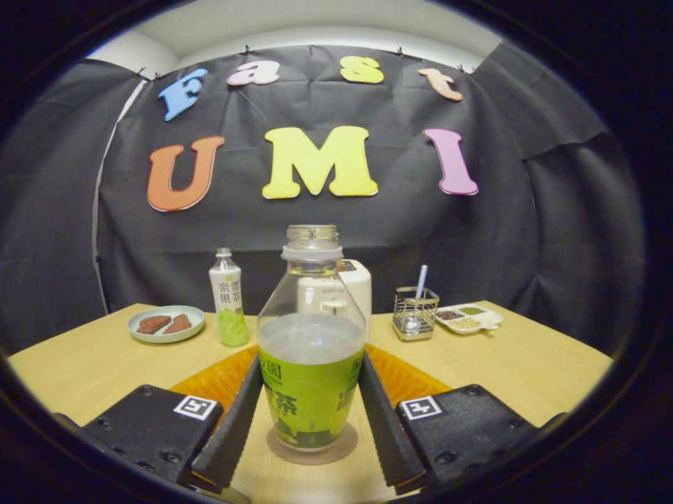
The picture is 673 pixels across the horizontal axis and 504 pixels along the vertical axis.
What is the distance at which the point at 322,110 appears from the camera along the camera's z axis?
1.991ft

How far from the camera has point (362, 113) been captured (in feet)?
2.030

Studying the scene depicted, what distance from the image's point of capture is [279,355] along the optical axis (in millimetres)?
96

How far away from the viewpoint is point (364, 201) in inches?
24.13

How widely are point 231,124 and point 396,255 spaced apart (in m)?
0.717

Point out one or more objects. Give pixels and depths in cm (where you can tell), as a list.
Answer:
- coaster (342, 449)
- straw-like stick (422, 280): 49.2 cm
- table (90, 363)

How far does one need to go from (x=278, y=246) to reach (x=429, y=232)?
0.433 metres

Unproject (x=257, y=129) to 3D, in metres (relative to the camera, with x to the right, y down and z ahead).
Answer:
(-0.239, -0.453, 0.588)

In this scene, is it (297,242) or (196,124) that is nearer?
(297,242)

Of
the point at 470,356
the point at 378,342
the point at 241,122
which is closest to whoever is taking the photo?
the point at 470,356

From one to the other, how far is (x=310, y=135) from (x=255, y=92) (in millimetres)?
343

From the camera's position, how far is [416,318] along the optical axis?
0.401 m

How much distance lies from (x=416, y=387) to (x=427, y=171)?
69.7 cm

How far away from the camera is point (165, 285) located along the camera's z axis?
558mm

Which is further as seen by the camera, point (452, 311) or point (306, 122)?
point (306, 122)

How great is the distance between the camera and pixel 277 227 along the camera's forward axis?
0.593 metres

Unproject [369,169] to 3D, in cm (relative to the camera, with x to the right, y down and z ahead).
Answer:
(10.0, -27.5, 61.6)

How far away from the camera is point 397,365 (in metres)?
0.107
